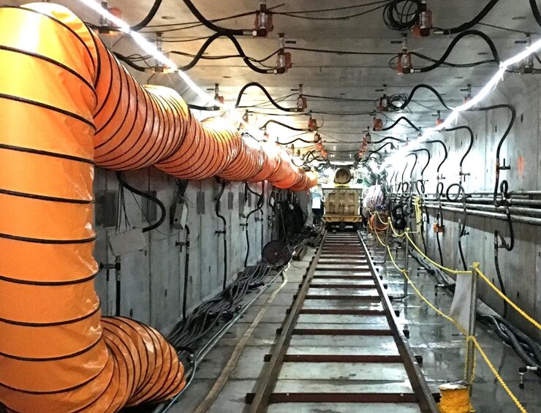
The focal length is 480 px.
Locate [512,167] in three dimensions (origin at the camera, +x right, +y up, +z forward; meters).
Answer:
(3.87, 0.62, 7.69)

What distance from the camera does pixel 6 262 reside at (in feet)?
7.29

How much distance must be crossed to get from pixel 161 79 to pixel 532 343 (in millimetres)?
6028

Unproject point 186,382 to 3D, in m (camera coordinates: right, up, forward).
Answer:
(-0.83, -1.74, 4.74)

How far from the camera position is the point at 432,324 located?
23.8ft

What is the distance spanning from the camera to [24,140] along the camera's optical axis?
221 cm

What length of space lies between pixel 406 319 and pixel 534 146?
10.4 feet

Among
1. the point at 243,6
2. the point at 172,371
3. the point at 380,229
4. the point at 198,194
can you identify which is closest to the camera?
the point at 172,371

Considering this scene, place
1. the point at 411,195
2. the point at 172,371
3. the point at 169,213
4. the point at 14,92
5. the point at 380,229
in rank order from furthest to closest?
the point at 380,229 > the point at 411,195 > the point at 169,213 > the point at 172,371 > the point at 14,92

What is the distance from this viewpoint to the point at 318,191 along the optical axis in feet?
119

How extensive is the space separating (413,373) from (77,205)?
408cm

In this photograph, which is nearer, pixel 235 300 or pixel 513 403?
pixel 513 403

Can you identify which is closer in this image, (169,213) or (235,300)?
(169,213)

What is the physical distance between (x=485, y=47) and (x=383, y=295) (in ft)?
15.6

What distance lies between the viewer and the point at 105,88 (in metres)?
2.89

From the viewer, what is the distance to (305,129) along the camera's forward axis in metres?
13.6

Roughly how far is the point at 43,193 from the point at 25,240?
233mm

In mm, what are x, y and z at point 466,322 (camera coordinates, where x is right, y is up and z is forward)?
(1836, -1087, 4488)

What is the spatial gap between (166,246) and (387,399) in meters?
3.57

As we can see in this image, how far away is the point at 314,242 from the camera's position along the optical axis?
749 inches

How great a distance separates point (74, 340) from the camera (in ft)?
7.97

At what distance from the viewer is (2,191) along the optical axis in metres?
2.19

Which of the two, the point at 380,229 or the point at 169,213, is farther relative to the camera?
the point at 380,229
